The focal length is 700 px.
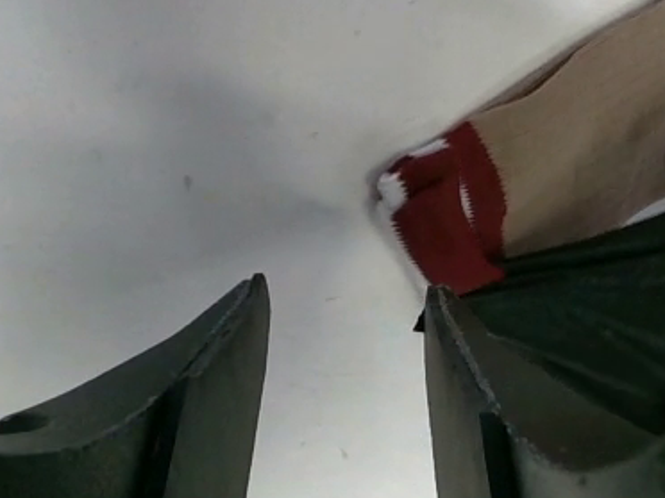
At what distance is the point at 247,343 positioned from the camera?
0.404 feet

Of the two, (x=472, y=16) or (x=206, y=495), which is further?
(x=472, y=16)

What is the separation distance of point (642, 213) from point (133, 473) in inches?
9.20

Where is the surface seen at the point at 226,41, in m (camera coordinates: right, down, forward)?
(-0.024, -0.047, 0.158)

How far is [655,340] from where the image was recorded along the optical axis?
19.0 centimetres

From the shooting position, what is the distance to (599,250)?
0.197m

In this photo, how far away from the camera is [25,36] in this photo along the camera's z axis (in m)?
0.140

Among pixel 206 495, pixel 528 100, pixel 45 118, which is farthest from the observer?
pixel 528 100

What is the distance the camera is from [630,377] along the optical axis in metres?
0.199

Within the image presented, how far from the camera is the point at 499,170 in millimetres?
212

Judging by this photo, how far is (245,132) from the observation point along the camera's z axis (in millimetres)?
172

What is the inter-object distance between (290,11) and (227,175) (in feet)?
0.141

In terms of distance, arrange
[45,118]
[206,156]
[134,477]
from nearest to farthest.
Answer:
1. [134,477]
2. [45,118]
3. [206,156]

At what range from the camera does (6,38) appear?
13.9 cm

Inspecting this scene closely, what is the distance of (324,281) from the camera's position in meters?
0.207

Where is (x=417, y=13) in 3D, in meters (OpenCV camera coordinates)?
(0.022, -0.061, 0.176)

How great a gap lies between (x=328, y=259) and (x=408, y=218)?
2.9 centimetres

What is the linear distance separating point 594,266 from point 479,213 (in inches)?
1.42

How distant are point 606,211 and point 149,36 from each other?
170 millimetres

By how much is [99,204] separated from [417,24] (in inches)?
3.56

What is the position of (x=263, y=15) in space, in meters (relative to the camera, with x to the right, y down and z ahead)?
(-0.016, -0.054, 0.159)

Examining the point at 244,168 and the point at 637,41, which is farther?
the point at 637,41
